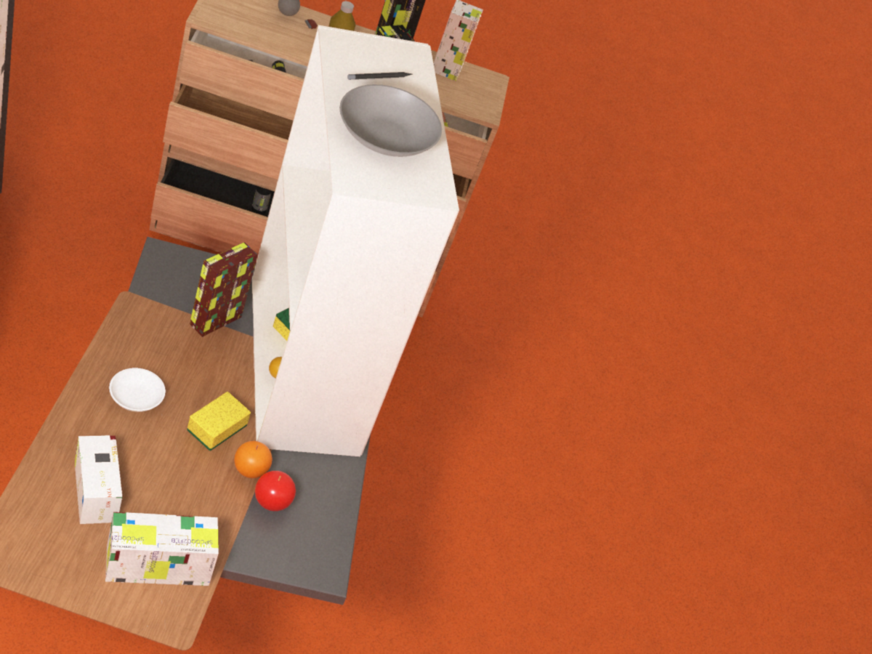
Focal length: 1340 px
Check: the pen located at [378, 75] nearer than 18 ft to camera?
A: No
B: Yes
B: Yes

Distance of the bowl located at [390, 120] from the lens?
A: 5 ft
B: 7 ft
B: 7 ft

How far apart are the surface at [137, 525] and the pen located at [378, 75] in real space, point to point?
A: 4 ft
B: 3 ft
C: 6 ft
B: 3 ft

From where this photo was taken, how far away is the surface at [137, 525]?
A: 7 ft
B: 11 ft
A: 7 ft

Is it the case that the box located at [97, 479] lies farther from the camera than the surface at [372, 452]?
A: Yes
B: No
B: No

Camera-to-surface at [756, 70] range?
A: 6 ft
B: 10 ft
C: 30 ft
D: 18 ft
D: 18 ft

